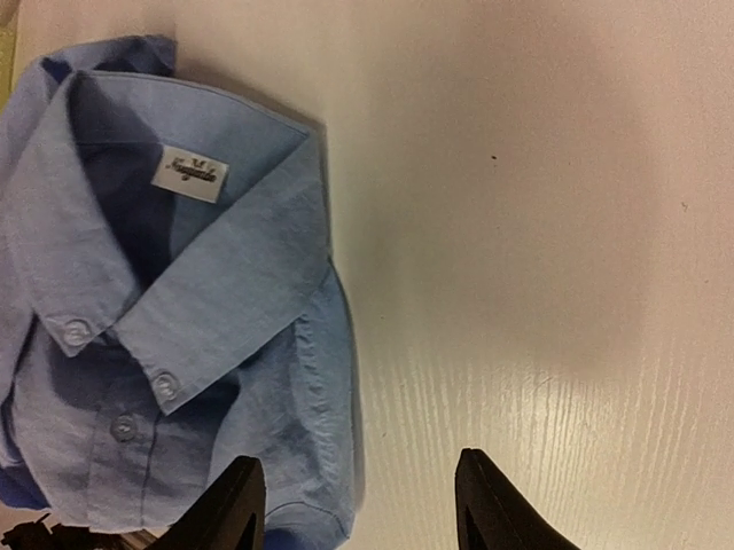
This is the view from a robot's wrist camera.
what is the distance from camera to pixel (275,465) minus the distance to pixel (544,269) Around 3.4 cm
